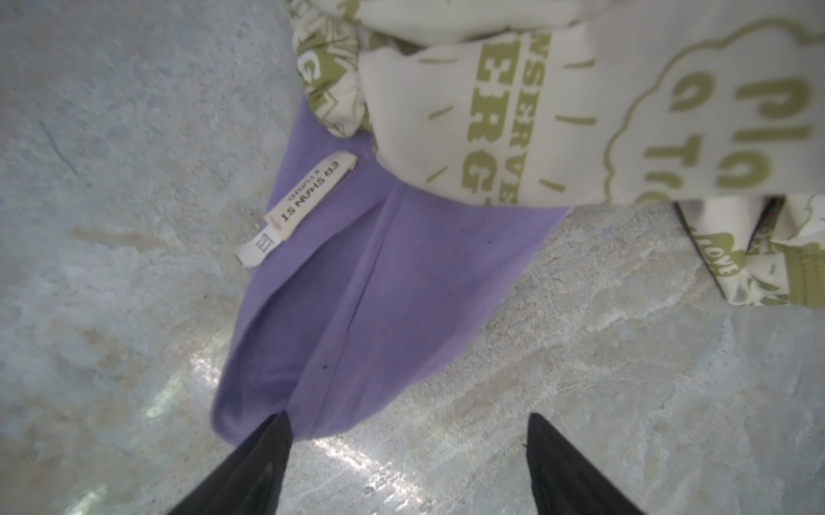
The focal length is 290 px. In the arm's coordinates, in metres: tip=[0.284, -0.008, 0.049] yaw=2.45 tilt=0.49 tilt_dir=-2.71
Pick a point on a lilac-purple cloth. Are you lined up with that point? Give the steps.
Lilac-purple cloth: at (378, 289)
Going straight down, the gripper lands at: (387, 389)
Error right in the image ≈ -0.004 m
Error up in the image ≈ 0.041 m
Image right, in the arm's axes = (cos(yaw), sin(yaw)) = (cos(2.45), sin(2.45)) = (-0.770, 0.638)
Image up, in the arm's axes = (-sin(yaw), cos(yaw)) = (-0.638, -0.770)
Move = error right * image right + error up * image up = -0.004 * (-0.770, 0.638) + 0.041 * (-0.638, -0.770) = (-0.023, -0.034) m
Goal = tip + move = (0.284, -0.008) + (-0.023, -0.034) = (0.261, -0.042) m
Distance to move = sqrt((-0.023)^2 + (-0.034)^2) = 0.041 m
Lined up (within 0.02 m)? 0.041 >= 0.02, so no
